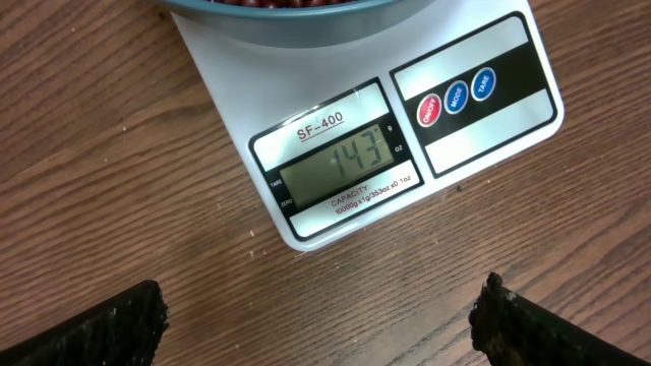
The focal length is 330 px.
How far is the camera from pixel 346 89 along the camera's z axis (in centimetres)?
15.4

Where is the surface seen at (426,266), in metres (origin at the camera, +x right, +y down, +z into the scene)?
(0.053, 0.044, 0.177)

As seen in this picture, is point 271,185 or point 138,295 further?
point 271,185

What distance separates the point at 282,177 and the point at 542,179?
13.9cm

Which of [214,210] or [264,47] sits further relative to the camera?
[214,210]

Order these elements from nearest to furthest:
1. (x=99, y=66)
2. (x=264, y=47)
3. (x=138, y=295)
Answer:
(x=138, y=295), (x=264, y=47), (x=99, y=66)

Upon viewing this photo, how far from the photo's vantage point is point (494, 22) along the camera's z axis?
153 millimetres

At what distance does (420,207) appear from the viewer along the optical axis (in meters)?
0.176

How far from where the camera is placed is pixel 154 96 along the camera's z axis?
174 millimetres

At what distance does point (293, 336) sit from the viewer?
0.580ft

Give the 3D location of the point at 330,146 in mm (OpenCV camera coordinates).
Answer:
(1, -18, 157)

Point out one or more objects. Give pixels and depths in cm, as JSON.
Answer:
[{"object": "scale", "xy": [459, 153], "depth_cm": 16.0}]

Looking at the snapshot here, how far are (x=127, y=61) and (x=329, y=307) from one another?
6.66 inches

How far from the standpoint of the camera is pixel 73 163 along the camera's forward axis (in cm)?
17.4

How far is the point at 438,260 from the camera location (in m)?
0.177

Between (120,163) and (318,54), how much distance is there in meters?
0.119

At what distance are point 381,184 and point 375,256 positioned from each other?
0.042m

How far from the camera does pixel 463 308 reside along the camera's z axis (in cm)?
17.8
